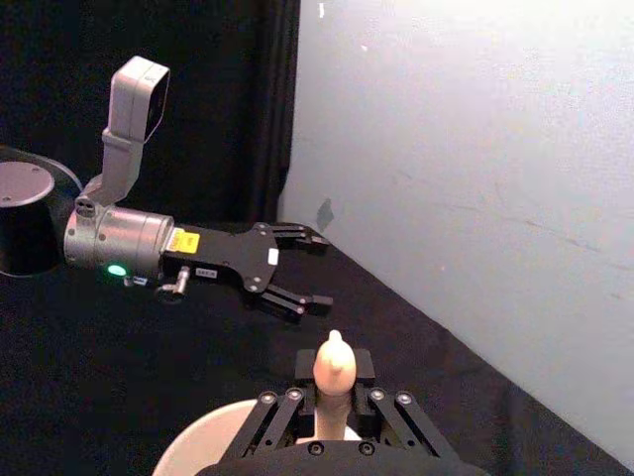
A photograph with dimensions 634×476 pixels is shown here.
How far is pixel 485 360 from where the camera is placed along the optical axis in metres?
0.486

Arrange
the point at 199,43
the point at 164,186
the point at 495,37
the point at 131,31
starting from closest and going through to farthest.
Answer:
1. the point at 495,37
2. the point at 131,31
3. the point at 199,43
4. the point at 164,186

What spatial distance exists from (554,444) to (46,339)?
518 mm

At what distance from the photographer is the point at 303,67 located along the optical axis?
0.880m

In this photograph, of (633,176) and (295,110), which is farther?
(295,110)

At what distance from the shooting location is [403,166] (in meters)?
0.606

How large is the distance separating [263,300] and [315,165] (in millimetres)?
574

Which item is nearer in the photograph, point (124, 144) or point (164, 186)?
point (124, 144)

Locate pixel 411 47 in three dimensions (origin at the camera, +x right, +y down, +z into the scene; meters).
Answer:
(0.144, -0.285, 0.579)

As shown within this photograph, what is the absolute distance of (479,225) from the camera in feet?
1.601

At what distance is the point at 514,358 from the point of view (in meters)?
0.451

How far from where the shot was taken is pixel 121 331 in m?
0.447

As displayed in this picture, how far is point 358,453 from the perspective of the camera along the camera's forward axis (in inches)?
3.74

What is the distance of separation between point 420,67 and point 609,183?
12.15 inches

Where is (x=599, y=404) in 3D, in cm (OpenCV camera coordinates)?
(27.6, 16.1, 37.5)

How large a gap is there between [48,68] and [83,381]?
0.675 metres

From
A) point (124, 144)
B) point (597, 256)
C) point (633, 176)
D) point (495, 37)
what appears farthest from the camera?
point (495, 37)

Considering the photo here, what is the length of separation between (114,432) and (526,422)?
381 millimetres

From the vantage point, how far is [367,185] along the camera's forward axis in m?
0.692

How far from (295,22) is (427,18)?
0.430 meters

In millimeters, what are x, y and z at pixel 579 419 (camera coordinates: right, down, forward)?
(267, 184, 391)

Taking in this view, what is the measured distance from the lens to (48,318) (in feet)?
1.460

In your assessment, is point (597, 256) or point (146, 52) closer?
point (597, 256)
